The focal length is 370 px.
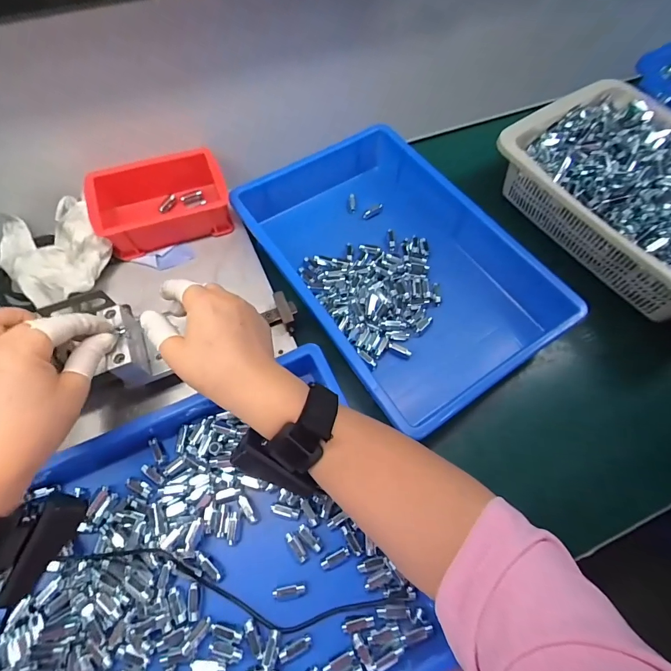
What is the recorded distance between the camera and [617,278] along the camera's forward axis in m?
0.446

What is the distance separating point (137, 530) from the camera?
333 millimetres

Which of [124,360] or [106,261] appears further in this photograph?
[106,261]

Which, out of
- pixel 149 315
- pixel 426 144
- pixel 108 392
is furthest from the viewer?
pixel 426 144

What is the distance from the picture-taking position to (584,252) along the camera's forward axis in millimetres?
463

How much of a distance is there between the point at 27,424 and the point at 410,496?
0.279m

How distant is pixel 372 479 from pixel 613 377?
34.4 centimetres

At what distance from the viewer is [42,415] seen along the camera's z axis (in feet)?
0.844

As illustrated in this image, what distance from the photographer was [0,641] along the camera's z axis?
12.12 inches

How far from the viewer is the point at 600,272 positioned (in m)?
0.460

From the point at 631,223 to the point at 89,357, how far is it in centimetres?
57.4

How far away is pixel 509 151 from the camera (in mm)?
464

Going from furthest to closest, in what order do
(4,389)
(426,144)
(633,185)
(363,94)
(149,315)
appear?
(426,144)
(363,94)
(633,185)
(149,315)
(4,389)

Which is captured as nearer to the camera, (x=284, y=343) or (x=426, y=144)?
(x=284, y=343)

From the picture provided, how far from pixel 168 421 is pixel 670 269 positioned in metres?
0.560

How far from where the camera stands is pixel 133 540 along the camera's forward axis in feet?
1.098

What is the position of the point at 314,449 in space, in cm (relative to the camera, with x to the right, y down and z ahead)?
(-1.5, 8.2, 26.6)

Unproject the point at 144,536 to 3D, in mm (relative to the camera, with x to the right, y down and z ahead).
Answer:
(-173, 183, 336)

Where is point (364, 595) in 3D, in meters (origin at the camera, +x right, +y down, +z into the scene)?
(0.026, 0.226, 0.319)

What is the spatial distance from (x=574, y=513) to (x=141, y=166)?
61.8 centimetres

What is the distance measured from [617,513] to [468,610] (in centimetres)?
16.7

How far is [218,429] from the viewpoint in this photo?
0.371 metres

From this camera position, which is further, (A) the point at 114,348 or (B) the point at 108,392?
(B) the point at 108,392
